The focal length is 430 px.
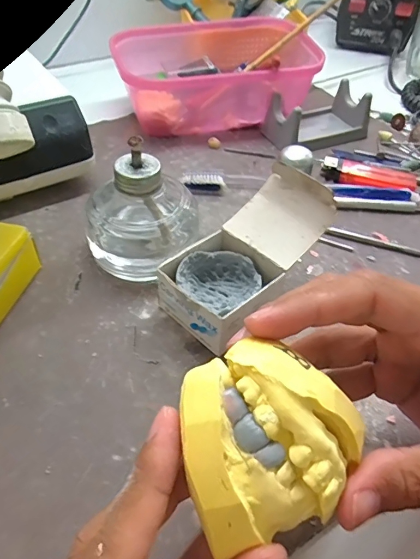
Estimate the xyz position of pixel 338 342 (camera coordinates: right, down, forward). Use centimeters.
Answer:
(5.6, 2.8, 18.9)

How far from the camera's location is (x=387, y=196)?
35.4 cm

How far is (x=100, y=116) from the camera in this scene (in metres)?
0.453

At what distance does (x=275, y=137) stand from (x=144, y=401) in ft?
0.947

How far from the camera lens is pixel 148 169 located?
262 mm

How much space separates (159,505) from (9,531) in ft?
0.363

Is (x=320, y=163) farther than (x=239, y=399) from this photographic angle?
Yes

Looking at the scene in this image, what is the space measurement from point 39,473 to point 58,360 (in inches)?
2.47

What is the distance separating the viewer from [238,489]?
12.3 cm

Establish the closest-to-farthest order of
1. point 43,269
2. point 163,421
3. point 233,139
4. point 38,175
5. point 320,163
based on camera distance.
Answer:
1. point 163,421
2. point 43,269
3. point 38,175
4. point 320,163
5. point 233,139

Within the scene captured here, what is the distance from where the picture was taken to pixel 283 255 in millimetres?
257

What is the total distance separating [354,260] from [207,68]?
0.263 metres

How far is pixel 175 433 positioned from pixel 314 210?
0.180m

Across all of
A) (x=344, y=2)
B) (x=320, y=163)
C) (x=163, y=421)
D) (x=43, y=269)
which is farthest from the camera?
(x=344, y=2)

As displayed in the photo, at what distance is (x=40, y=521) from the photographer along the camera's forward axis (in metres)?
0.191

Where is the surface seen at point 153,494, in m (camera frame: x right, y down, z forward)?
(-0.016, 0.059, 0.119)

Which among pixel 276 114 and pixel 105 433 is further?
pixel 276 114

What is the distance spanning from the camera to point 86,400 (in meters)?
0.230

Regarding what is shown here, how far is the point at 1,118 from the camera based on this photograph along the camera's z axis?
0.709 ft

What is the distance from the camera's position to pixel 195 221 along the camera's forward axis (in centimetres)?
29.5

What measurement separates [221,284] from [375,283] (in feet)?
0.446

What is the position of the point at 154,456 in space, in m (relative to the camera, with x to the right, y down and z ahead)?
(-0.016, 0.051, 0.125)

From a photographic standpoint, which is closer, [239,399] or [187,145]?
[239,399]
